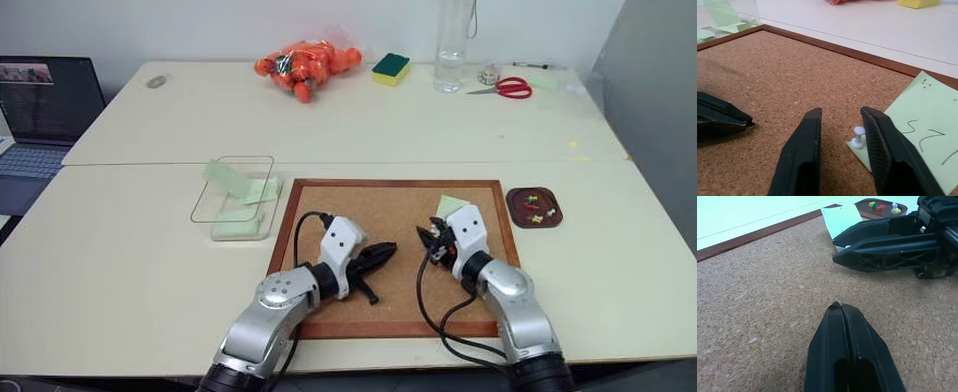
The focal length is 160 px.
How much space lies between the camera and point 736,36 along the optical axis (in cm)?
24.1

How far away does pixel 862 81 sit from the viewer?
0.15m

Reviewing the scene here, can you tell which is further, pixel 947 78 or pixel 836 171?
pixel 947 78

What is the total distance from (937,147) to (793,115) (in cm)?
9.5

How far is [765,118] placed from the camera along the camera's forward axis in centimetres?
11.9

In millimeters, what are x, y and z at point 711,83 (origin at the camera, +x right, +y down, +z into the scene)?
(-111, -14, 155)

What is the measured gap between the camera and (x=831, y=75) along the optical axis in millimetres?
162

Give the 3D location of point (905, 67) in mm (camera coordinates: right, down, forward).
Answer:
(85, -33, 169)

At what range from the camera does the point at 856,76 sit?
0.16 m

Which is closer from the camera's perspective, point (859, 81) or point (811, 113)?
point (811, 113)

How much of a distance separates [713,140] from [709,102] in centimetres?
2.6

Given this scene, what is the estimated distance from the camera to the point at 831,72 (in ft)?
0.55

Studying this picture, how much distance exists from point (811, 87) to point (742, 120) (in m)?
0.07

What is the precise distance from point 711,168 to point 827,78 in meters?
0.11

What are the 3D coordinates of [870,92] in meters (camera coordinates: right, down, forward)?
(0.040, -0.005, 0.141)

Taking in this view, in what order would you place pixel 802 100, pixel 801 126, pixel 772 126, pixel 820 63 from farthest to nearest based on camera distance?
pixel 820 63 → pixel 802 100 → pixel 772 126 → pixel 801 126

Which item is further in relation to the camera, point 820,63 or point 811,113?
point 820,63

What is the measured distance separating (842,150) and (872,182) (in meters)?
0.02

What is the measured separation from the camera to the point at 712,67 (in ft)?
0.59

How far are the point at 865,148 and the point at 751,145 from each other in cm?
7.1

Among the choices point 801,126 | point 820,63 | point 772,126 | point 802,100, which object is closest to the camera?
point 801,126

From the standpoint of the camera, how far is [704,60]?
0.623 feet

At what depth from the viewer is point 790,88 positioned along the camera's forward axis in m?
0.15
